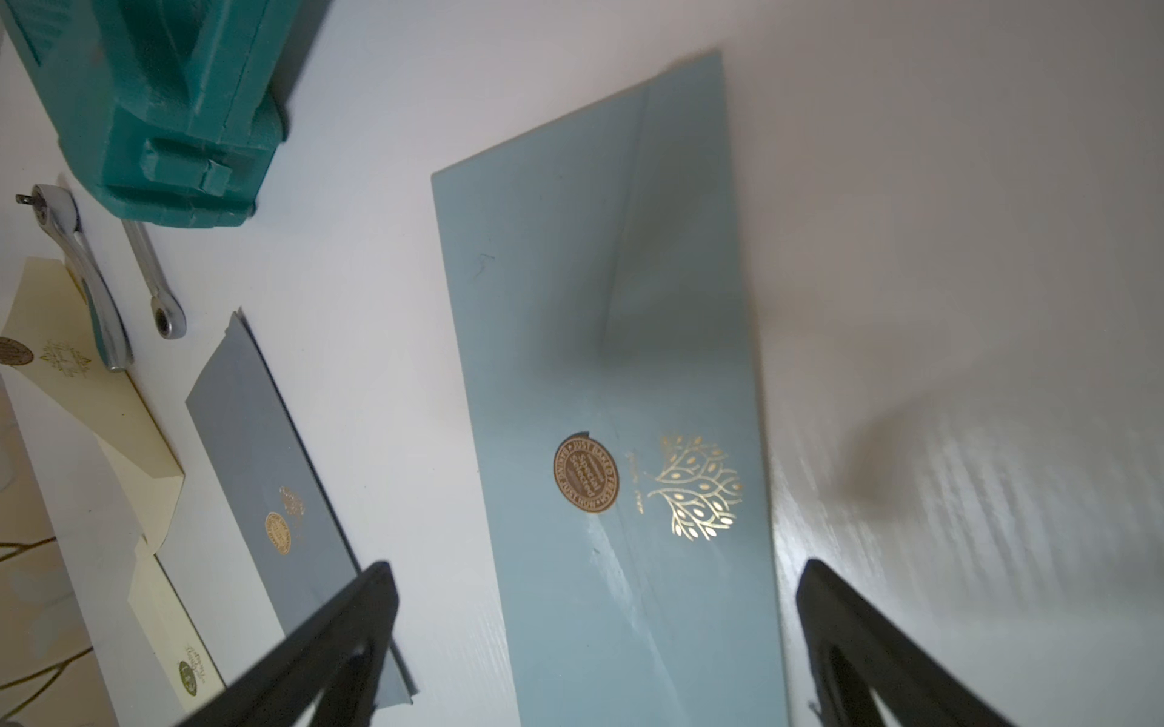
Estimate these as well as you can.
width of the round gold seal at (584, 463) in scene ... 27mm
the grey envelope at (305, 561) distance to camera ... 244mm
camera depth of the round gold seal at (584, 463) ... 147mm
